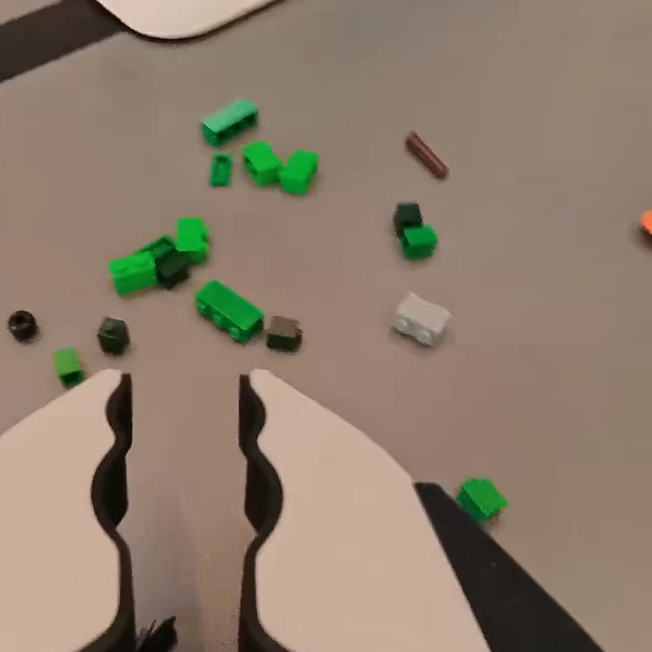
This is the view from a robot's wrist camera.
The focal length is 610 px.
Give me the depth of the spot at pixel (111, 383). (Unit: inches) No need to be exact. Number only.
4
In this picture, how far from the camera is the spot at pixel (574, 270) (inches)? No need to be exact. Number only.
10
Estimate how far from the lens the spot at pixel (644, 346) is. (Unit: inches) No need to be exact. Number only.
9
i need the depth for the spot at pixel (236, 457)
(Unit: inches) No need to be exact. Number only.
7
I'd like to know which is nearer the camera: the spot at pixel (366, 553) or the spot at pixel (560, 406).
spot at pixel (366, 553)
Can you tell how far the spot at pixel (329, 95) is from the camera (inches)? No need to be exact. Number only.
12
